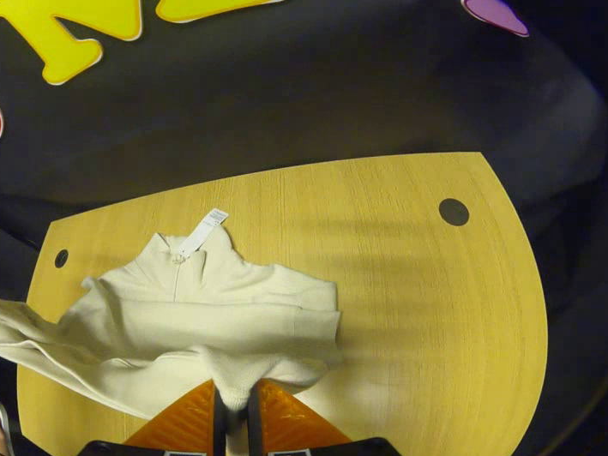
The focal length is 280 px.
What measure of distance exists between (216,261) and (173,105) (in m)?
0.298

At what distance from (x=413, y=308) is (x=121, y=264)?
0.547m

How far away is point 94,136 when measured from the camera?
0.364 metres

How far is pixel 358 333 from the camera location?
358mm

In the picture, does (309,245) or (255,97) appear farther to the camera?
(309,245)

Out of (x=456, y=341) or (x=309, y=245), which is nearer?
(x=456, y=341)

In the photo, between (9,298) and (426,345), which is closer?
(426,345)

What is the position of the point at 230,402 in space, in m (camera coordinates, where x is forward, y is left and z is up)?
(0.105, 0.031, -0.096)

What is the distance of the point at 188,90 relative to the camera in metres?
0.327

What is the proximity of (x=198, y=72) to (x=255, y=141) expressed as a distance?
178 millimetres

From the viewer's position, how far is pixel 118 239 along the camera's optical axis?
503mm

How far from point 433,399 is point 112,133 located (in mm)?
699

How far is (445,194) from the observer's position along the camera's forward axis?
477 mm

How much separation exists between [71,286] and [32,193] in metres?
0.323

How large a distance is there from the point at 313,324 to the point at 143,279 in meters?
0.315

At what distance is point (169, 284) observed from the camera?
0.416m

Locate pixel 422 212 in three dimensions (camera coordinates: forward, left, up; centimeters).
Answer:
(46.0, -21.3, 3.5)

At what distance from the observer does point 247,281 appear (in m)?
0.403

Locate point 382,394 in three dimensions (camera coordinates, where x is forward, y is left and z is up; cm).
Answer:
(30.1, -12.4, -24.7)

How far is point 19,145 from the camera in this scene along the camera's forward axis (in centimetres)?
30.6

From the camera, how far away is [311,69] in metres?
0.320
